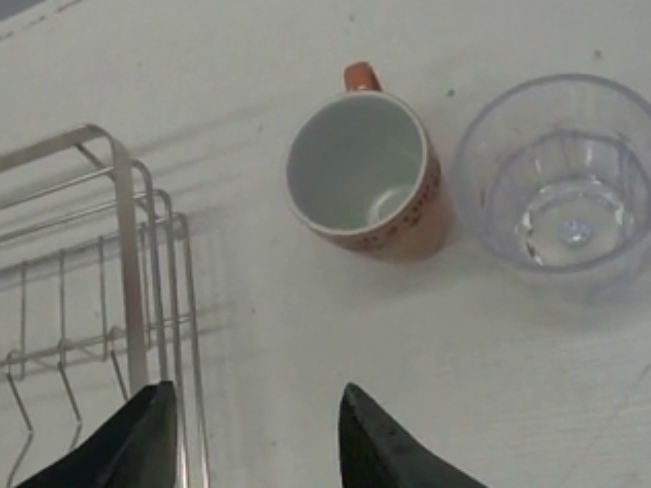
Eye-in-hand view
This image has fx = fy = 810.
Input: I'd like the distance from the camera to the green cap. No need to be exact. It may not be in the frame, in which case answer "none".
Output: none
